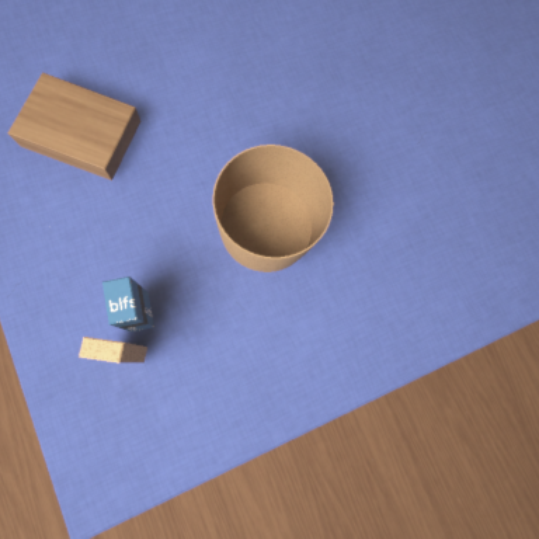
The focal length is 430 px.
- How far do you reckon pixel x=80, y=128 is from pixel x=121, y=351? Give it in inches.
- 7 inches
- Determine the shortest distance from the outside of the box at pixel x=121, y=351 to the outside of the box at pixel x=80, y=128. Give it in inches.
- 5 inches
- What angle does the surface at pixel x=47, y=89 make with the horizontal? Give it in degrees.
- 0°
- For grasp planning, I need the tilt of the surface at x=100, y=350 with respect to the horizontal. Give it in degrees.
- 0°
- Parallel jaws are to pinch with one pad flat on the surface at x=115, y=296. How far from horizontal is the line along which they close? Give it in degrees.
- 90°
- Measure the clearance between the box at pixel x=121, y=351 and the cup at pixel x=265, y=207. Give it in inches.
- 3 inches
